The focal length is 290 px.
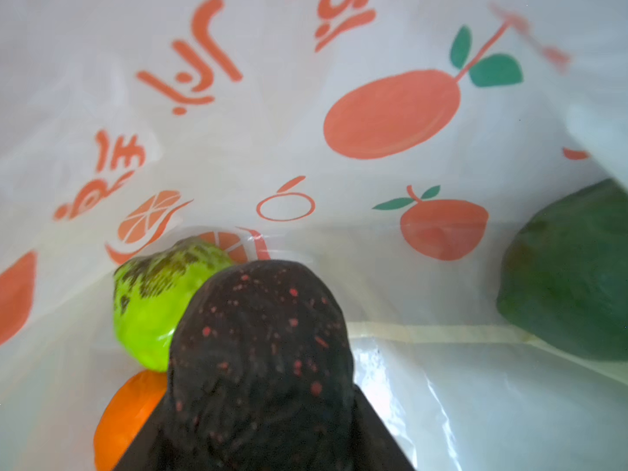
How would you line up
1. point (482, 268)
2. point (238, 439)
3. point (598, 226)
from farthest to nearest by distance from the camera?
point (482, 268)
point (598, 226)
point (238, 439)

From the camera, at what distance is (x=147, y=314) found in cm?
14.0

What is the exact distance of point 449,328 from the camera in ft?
0.588

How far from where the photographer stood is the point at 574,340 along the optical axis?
142 millimetres

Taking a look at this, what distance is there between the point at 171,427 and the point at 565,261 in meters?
0.154

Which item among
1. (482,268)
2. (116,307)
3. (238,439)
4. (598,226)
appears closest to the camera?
(238,439)

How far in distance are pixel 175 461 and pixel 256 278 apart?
4.1 centimetres

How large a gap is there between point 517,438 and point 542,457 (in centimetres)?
1.1

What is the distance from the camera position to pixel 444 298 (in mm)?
182

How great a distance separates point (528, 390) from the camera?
16.9 centimetres

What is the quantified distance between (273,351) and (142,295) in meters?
0.114

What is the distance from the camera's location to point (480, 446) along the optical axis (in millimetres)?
170

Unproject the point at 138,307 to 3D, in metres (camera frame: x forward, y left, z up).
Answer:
(0.142, 0.093, -0.035)

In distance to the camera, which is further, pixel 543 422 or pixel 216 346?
pixel 543 422

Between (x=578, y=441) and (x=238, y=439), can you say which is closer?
(x=238, y=439)

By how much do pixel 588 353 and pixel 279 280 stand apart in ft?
0.472

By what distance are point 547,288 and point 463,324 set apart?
4.7 centimetres

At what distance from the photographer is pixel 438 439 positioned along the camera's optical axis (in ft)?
0.569

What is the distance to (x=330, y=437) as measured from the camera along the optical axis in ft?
0.211

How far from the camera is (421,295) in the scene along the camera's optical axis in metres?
0.184

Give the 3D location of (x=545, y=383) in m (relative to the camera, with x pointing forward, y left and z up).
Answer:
(0.168, -0.114, -0.069)

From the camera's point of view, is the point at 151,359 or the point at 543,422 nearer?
the point at 151,359

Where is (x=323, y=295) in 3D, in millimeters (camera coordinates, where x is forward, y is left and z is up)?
(78, -2, -14)
